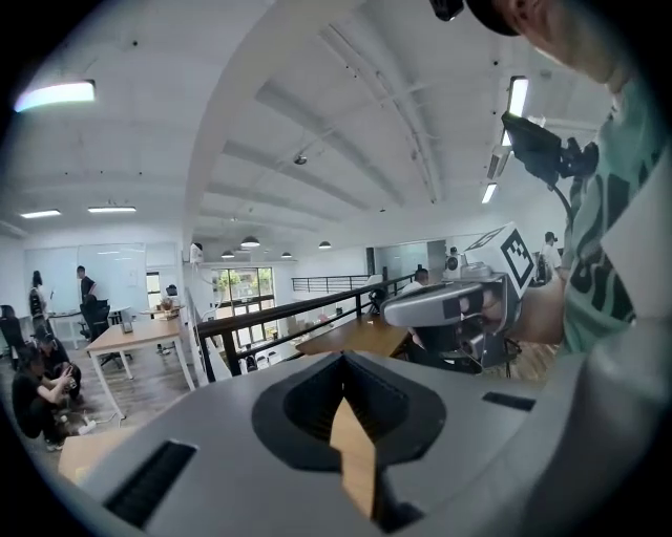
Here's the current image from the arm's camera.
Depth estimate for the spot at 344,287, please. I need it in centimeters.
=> about 675.1 centimeters
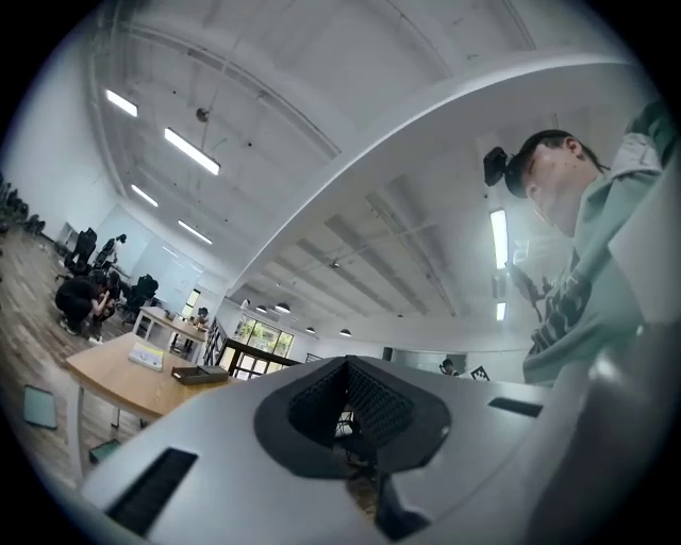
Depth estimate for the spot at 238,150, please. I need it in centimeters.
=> about 214.1 centimeters
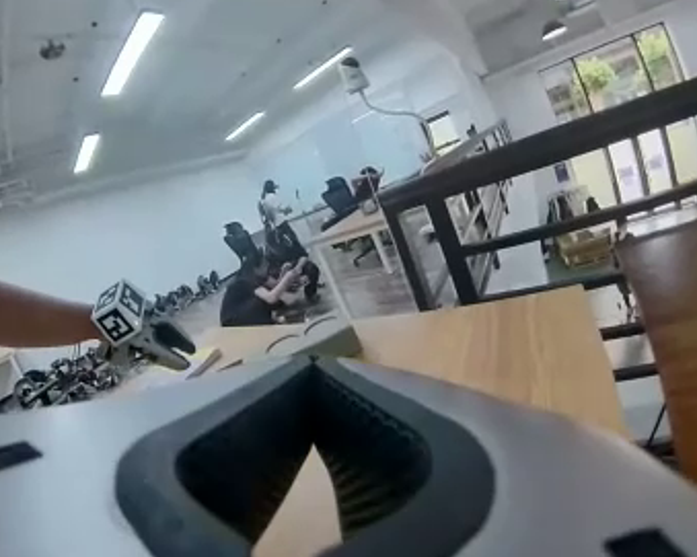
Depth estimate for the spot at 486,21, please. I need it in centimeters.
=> about 486.6 centimeters
